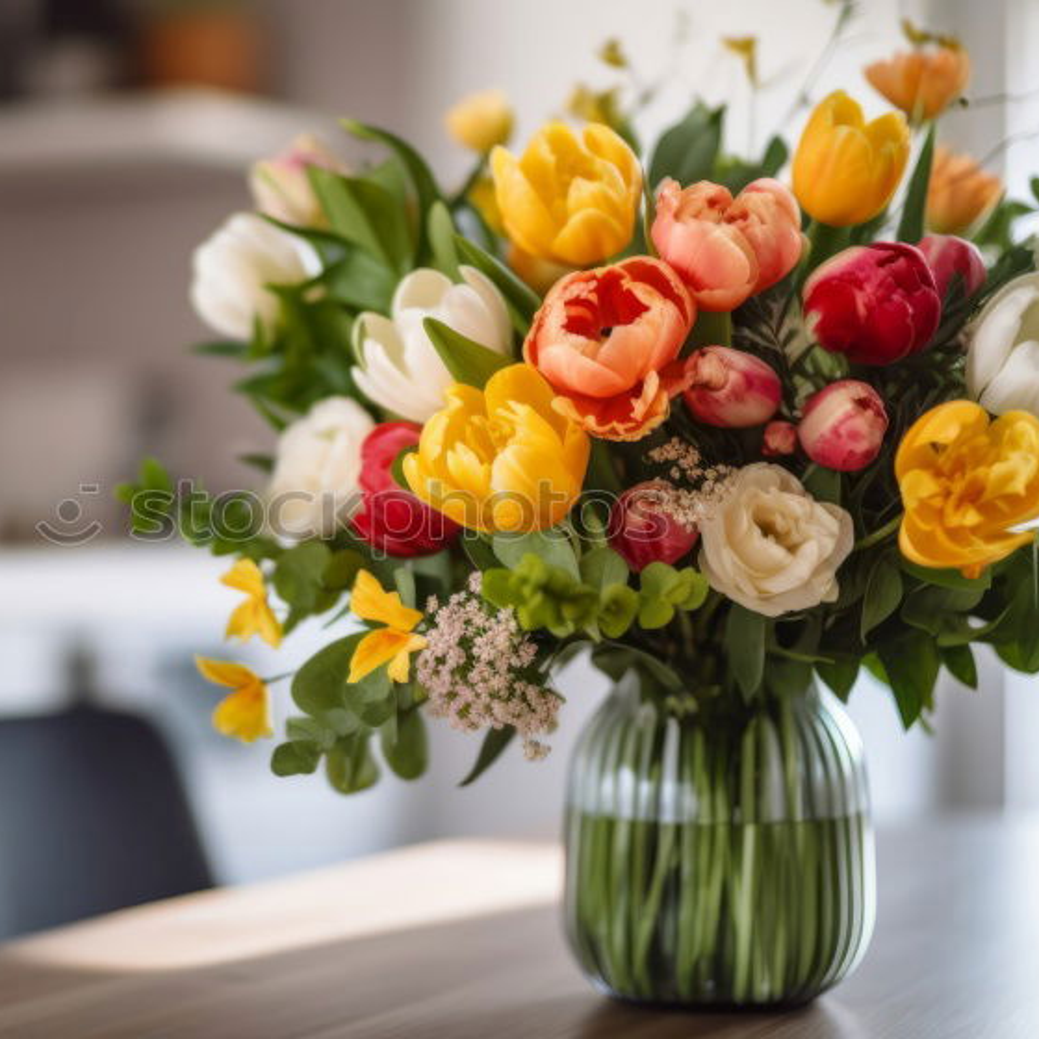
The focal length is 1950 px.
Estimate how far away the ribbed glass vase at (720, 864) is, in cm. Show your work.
Edges: (632, 682), (632, 1005)
Actual size ≈ 16.7 cm
Size in the image = 1005 − 682 = 323 px
Depth = focal length × actual size ÷ size in the image = 1950 × 16.7 ÷ 323 = 100.8 cm
